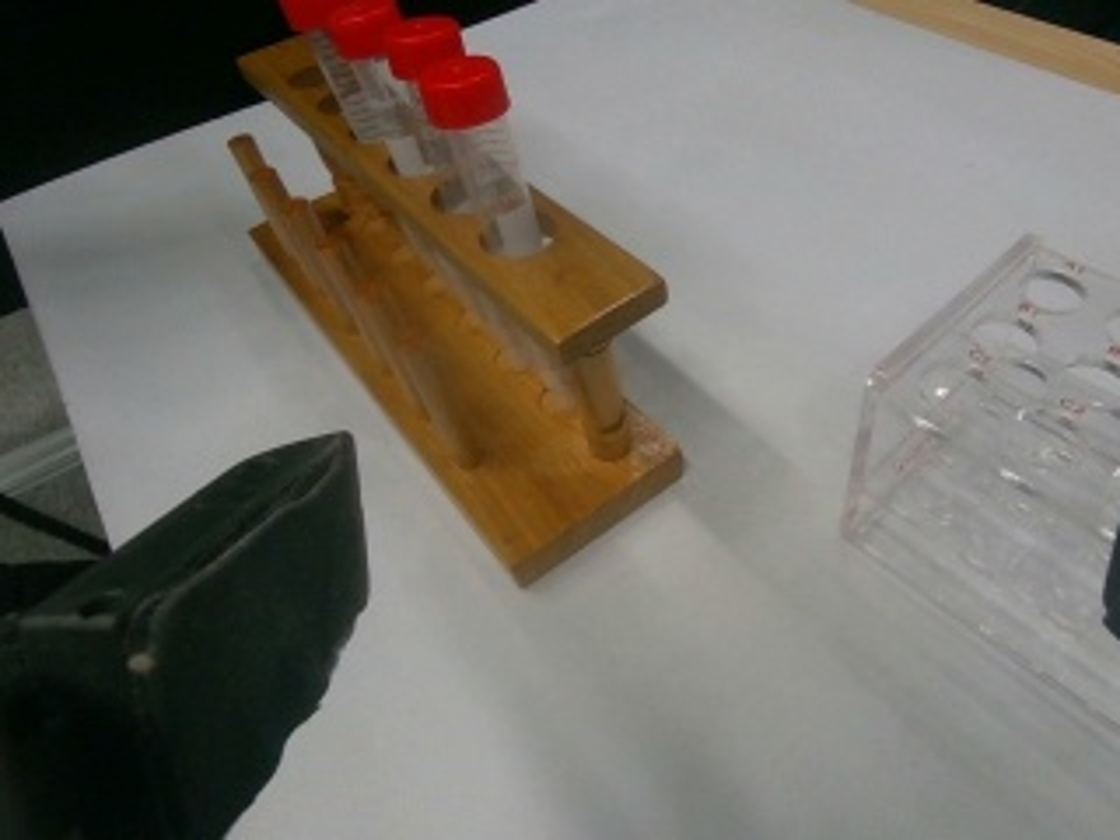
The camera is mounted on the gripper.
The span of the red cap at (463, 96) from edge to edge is 1.9 cm.
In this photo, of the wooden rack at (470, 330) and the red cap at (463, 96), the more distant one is the wooden rack.
